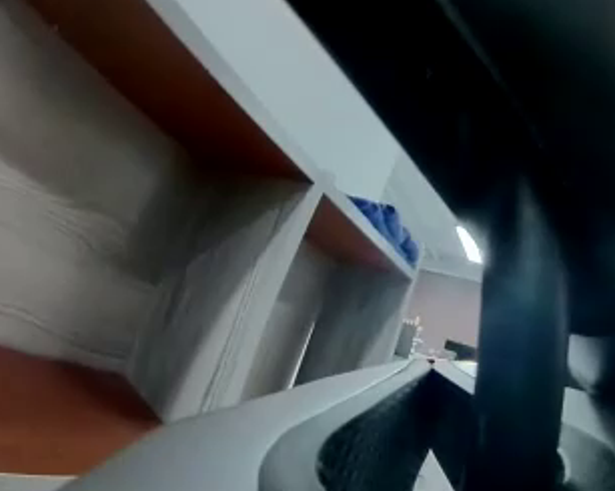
Q1. Identify the one closer to the camera: point (383,295) or point (189,95).
A1. point (189,95)

Q2. Distance of point (367,203) from the lens, in cm?
A2. 29.3 cm

Q3. Can you tell me whether point (275,383) or point (363,245) is closer to the camera?
A3. point (363,245)

Q4. how far away is point (367,203) from point (189,95)
Measure in cm.
A4. 18.6 cm

Q5. how far is point (363,245) from point (383,295) in real life
Measure in cm.
A5. 14.2 cm

Q6. Which is the more distant of point (423,307) and point (215,15)?
A6. point (423,307)

Q7. Tell me the distance between point (423,307) and point (215,15). Measure in cm.
A7. 523.4 cm

